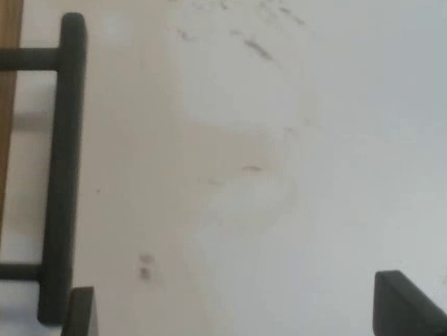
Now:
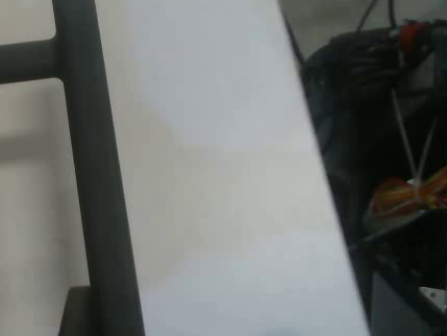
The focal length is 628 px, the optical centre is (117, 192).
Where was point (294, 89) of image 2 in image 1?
out of view
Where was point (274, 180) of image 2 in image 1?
out of view
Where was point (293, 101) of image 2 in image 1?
out of view
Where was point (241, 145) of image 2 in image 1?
out of view
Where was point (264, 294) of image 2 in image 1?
out of view
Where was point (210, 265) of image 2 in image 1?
out of view
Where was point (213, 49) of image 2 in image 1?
out of view
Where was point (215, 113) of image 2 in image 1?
out of view
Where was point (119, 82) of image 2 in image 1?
out of view
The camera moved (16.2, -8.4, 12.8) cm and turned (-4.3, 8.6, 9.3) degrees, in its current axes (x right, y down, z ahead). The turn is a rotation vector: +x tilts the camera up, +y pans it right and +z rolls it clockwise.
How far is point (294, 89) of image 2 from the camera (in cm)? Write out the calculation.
Match in image 1: out of view, so can't triangulate
Depth by eye ≈ 28.5 cm
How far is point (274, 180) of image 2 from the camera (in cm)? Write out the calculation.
Match in image 1: out of view, so can't triangulate
Depth by eye ≈ 27.5 cm
